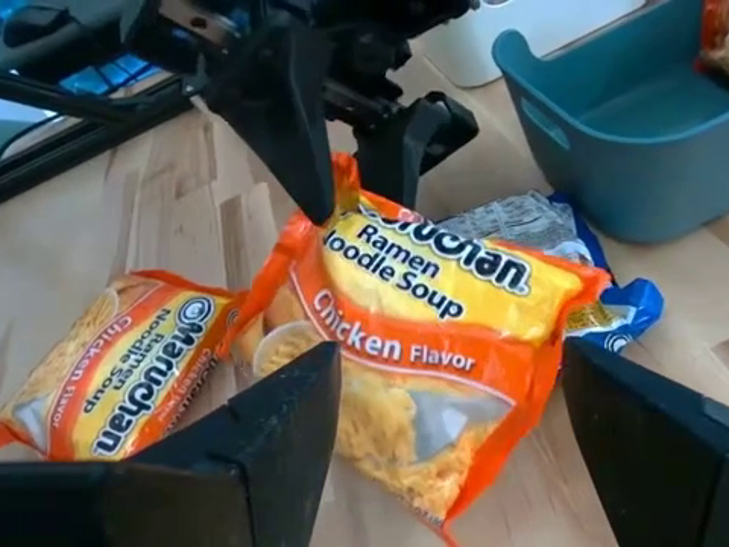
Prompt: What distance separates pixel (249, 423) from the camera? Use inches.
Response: about 2.7 inches

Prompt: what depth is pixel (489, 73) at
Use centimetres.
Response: about 38.0 centimetres

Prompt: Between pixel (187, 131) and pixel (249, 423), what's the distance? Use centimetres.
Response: about 54.5 centimetres

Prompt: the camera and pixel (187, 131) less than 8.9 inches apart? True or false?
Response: false

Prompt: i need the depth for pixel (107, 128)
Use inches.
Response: about 23.1 inches

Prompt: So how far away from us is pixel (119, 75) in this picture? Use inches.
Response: about 30.3 inches

